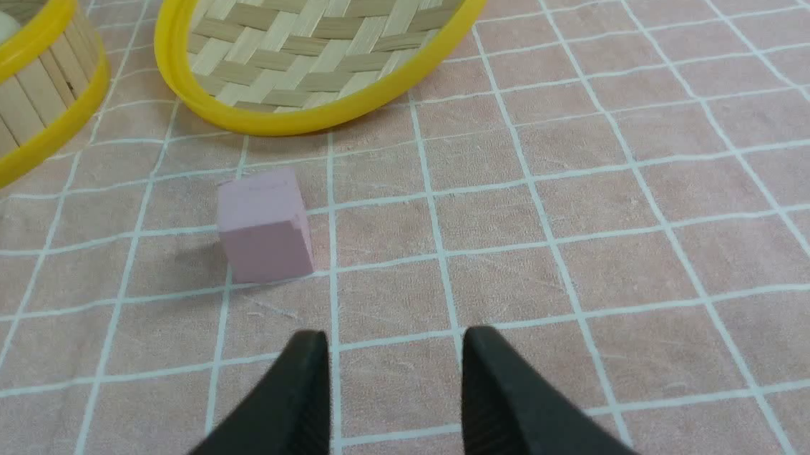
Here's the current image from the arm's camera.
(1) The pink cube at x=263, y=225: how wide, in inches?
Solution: Approx. 1.4 inches
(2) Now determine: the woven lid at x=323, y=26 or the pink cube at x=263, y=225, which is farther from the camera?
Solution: The woven lid
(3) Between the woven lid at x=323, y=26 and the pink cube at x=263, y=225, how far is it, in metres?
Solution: Approx. 0.193 metres
